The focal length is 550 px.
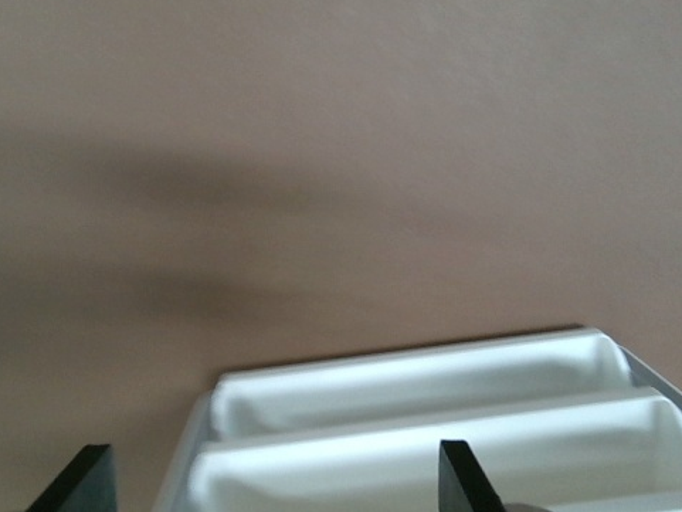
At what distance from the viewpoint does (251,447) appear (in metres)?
0.294

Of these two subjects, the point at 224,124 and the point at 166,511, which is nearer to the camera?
the point at 166,511

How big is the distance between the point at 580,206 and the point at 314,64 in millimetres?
188

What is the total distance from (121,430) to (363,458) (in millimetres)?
188

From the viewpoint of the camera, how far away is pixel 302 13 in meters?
0.309

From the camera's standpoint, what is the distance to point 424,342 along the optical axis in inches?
14.73

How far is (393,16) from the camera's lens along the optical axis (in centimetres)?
31.3

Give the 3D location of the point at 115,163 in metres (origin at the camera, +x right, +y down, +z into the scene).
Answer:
(-0.138, -0.056, 0.327)

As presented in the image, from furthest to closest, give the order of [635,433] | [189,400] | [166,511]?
[189,400]
[635,433]
[166,511]

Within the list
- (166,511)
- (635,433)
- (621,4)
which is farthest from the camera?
(621,4)

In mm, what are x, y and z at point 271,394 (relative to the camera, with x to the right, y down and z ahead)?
(-46, 91, 359)

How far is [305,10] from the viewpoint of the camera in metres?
0.309

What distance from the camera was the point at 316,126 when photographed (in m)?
0.328

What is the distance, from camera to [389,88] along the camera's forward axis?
32.4 cm

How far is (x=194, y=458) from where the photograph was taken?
0.992ft

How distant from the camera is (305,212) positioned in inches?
13.51

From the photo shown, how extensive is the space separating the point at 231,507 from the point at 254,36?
0.262 m

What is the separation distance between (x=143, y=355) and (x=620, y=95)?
0.343 m

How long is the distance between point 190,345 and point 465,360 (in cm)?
18.1

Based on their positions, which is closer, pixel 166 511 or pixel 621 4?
pixel 166 511

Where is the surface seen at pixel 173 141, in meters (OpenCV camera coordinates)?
(-0.101, -0.069, 0.325)

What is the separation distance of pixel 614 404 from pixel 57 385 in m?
0.345

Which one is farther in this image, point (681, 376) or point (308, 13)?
point (681, 376)
